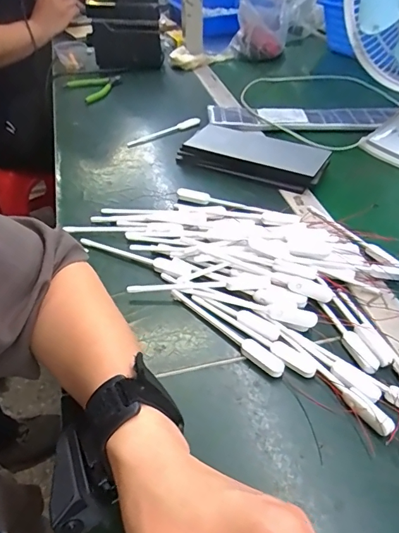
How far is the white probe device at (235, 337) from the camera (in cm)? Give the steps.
Edges: (174, 290), (282, 374)
Physical size across the view ≈ 13.0 cm
Apparent size = √((282 - 174)² + (374 - 290)²) = 137 px
Focal length ≈ 420 px
Distance from the camera = focal length · physical size / apparent size = 420 · 13.0 / 137 = 39.9 cm
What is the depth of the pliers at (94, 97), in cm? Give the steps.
Edges: (65, 86), (120, 80)
Physical size across the view ≈ 11.1 cm
Apparent size = √((120 - 65)² + (86 - 80)²) = 55 px
Distance from the camera = focal length · physical size / apparent size = 420 · 11.1 / 55 = 84.8 cm
